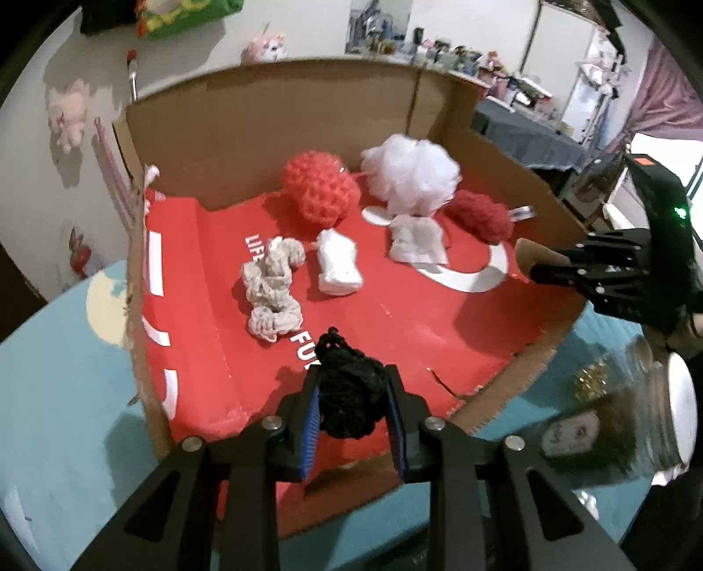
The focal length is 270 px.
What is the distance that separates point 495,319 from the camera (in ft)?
0.64

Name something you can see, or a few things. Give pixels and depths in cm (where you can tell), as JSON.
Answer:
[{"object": "light blue mat", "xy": [66, 374]}, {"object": "cardboard box", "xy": [272, 110], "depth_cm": 17.8}, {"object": "metal lid", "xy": [683, 408]}, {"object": "red bumpy ball", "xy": [318, 189], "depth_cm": 18.6}, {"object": "white roll", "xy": [338, 264], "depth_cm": 17.9}, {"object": "white cloth", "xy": [417, 242], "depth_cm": 20.9}]

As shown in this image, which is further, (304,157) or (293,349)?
(304,157)

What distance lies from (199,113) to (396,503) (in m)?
0.30

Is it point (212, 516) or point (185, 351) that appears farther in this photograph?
point (185, 351)

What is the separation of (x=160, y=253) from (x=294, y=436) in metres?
0.16

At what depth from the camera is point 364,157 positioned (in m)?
0.23

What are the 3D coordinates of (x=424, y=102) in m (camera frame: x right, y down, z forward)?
(0.081, -0.228, 0.234)

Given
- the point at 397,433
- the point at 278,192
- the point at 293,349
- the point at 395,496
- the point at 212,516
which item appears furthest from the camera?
the point at 278,192

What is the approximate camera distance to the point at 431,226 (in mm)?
212

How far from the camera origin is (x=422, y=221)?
0.21 metres

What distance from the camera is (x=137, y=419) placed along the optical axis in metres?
0.12

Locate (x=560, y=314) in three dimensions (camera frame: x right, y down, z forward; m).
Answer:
(0.184, 0.008, 0.186)

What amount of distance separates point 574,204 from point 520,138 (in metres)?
1.93

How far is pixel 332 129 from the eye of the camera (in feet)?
0.73

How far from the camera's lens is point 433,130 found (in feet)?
0.90

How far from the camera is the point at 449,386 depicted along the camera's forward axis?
0.16 meters

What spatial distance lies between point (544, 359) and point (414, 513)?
0.12m
